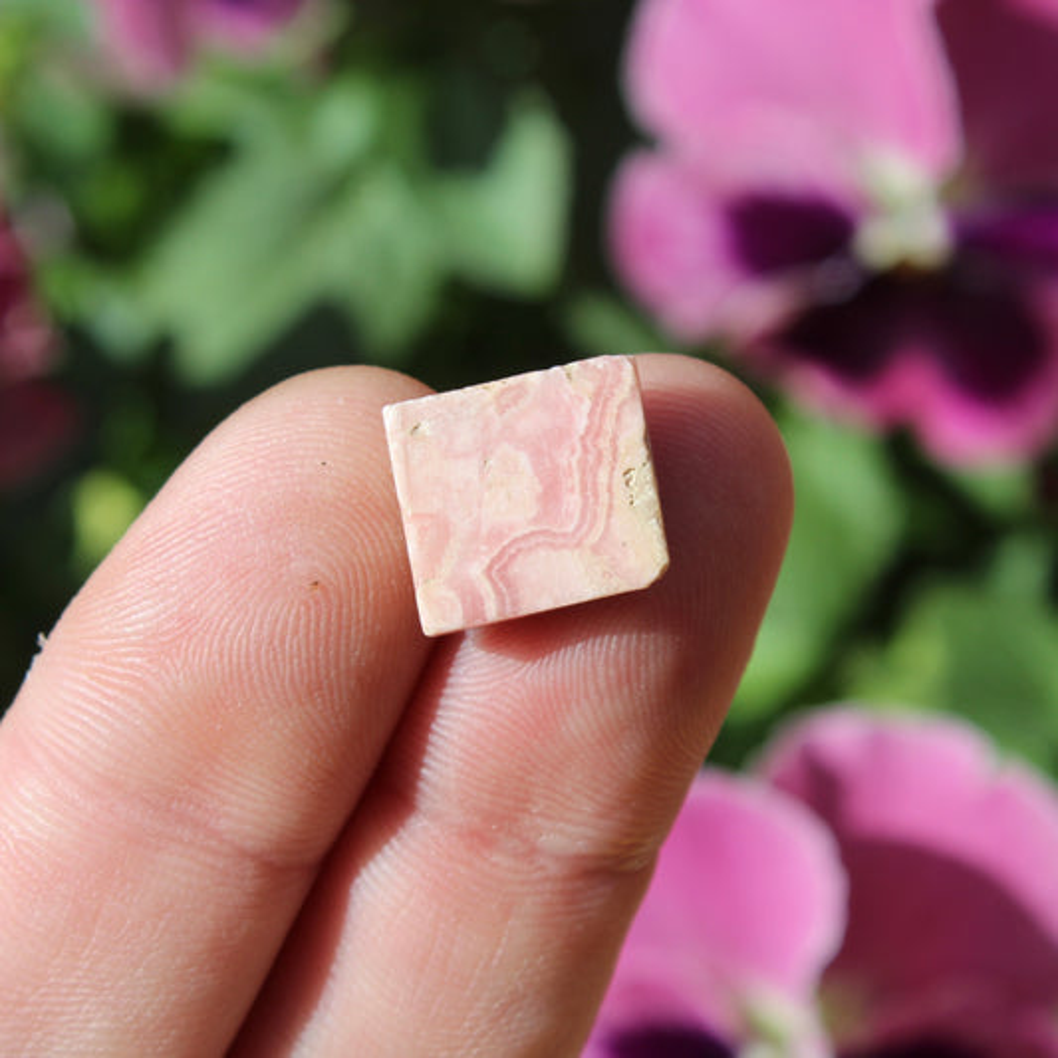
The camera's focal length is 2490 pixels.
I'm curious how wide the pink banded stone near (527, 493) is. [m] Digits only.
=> 0.015
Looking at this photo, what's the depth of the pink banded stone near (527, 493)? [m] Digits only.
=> 0.157
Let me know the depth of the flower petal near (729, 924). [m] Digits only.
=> 0.181
